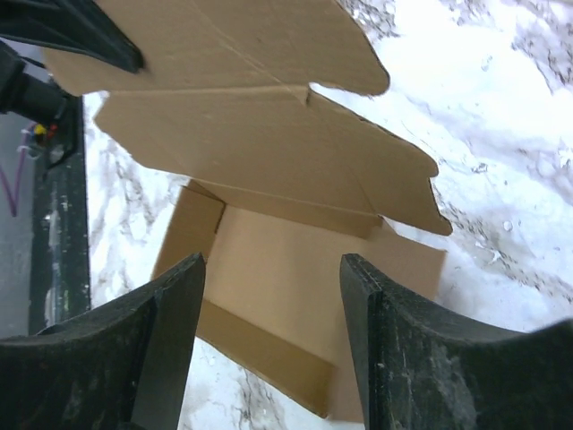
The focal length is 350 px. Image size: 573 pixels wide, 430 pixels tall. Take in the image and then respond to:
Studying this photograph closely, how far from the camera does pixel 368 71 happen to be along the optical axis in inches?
3.90

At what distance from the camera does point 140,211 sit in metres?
0.403

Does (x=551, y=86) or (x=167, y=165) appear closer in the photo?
(x=551, y=86)

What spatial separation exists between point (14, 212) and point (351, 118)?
64.3cm

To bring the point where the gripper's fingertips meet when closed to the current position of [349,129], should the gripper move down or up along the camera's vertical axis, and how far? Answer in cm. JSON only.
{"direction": "up", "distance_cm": 5.1}

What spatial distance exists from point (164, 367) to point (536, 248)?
0.210 m

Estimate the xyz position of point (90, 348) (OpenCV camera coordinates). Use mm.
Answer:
(-35, 23, 62)

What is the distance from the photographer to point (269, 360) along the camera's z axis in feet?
0.782

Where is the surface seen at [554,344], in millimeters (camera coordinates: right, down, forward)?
(29, 14, 38)

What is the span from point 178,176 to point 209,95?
9.28 inches

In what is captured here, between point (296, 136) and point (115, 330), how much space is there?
0.360ft

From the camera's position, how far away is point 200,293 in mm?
140

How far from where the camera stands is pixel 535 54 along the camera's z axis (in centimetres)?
23.0

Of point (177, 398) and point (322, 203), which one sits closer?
point (177, 398)

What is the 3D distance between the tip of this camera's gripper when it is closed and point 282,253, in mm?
138

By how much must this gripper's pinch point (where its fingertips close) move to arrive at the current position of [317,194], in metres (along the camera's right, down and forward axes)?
(0.024, -0.031, 0.055)

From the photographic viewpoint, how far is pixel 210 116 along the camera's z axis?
0.596 feet

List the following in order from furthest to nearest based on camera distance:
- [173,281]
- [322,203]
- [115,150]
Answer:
1. [115,150]
2. [322,203]
3. [173,281]

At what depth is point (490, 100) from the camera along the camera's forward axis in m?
0.238

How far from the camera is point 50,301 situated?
448mm

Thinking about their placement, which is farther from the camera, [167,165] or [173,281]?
[167,165]

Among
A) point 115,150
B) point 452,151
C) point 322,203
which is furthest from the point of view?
point 115,150

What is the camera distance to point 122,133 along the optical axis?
0.271 metres

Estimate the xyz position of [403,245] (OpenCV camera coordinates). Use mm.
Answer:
(65, 17, 200)

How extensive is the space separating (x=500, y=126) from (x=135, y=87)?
228mm

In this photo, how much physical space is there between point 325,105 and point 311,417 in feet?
0.715

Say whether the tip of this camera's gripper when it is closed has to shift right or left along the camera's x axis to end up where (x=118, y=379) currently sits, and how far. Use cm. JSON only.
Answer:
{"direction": "left", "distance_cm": 2.8}
